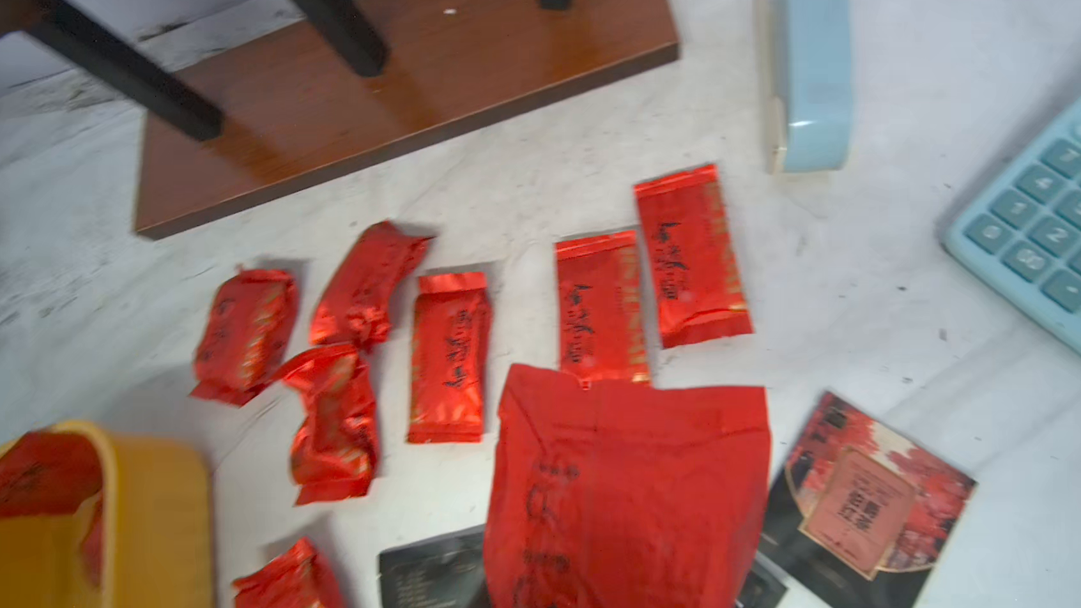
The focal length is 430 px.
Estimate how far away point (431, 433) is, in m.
0.28
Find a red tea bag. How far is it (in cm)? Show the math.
Location: (597, 262)
Edge pixels: (560, 314), (640, 306)
Span in the image = √((640 - 560)² + (314 - 306)²) = 80 px
Actual span ≈ 5.0 cm
Depth = focal length · actual span / span in the image = 430 · 5.0 / 80 = 26.9 cm
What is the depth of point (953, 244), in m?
0.24
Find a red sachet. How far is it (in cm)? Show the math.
Location: (703, 307)
Edge pixels: (670, 175), (708, 339)
Span in the image = √((708 - 670)² + (339 - 175)²) = 168 px
Actual span ≈ 10.4 cm
Depth = focal length · actual span / span in the image = 430 · 10.4 / 168 = 26.6 cm
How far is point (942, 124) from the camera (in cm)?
26.5
